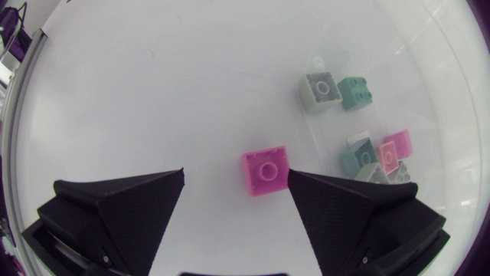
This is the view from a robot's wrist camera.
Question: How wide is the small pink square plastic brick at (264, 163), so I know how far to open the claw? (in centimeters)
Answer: Probably around 3.2 centimeters.

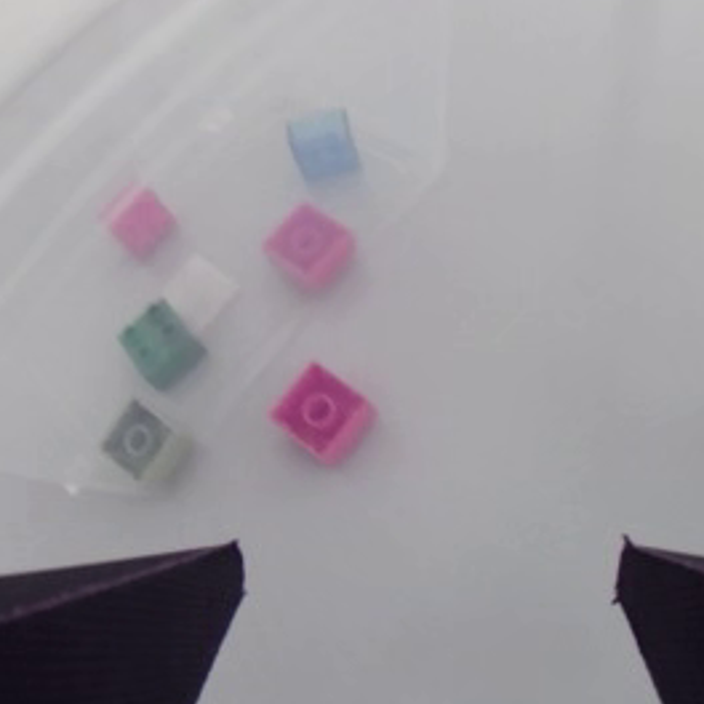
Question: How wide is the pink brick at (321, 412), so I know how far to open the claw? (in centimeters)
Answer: Probably around 3.7 centimeters.

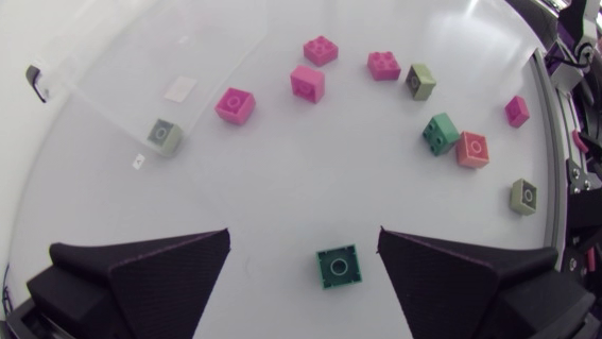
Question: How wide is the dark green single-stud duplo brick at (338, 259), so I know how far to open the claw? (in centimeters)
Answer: Probably around 3.1 centimeters.

